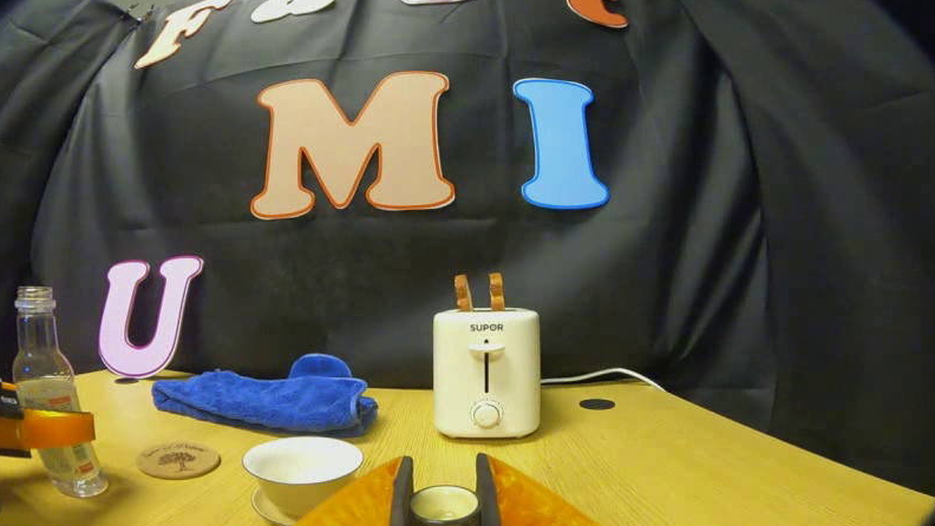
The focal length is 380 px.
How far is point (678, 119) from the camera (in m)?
0.597
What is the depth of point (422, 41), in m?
0.635
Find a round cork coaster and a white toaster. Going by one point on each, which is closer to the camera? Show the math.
Round cork coaster: pixel (178, 460), depth ≈ 27.9 cm
White toaster: pixel (488, 344), depth ≈ 41.2 cm
Depths: 27.9 < 41.2
Answer: round cork coaster
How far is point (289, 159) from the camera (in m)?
0.629
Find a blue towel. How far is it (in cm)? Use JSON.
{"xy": [314, 403], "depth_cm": 43.9}
